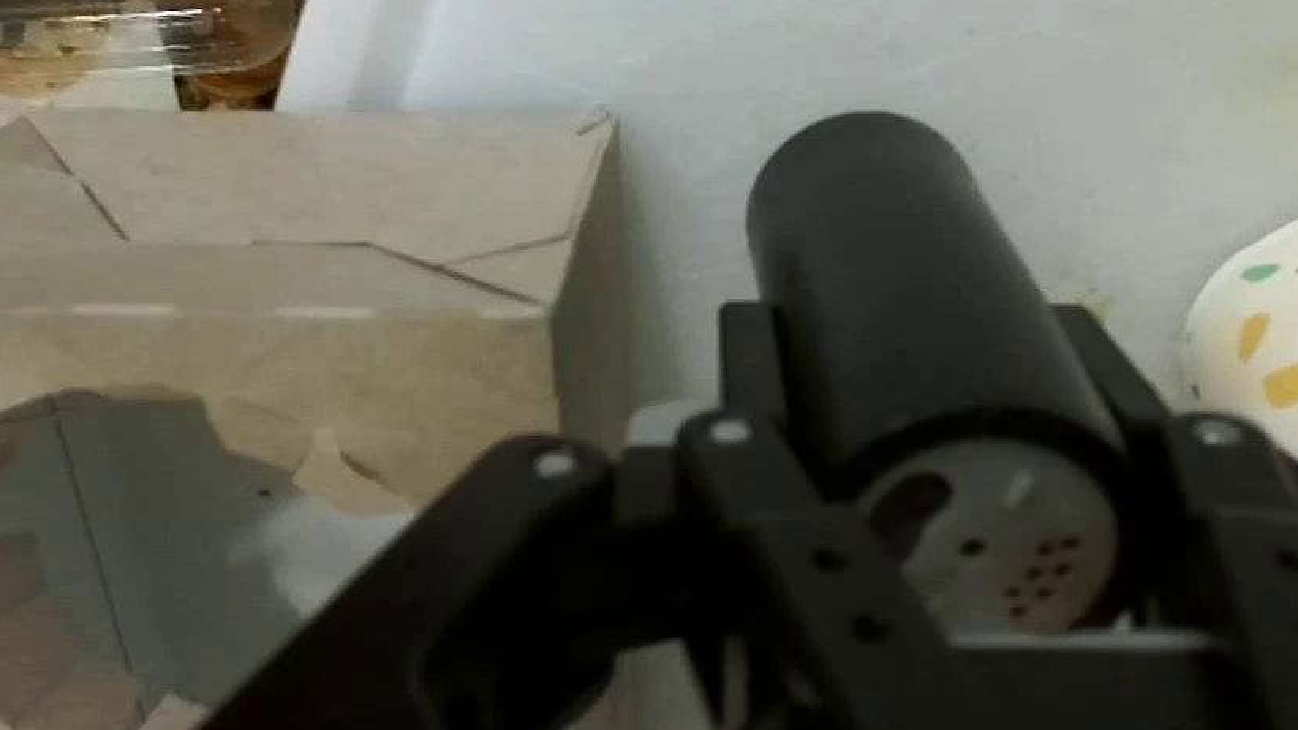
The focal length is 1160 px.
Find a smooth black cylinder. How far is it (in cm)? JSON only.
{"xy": [928, 359], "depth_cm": 13.4}
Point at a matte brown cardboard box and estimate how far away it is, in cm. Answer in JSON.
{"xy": [310, 288], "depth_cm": 14.9}
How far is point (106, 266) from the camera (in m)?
0.157
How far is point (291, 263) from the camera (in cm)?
15.5
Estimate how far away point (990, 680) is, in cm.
9.1
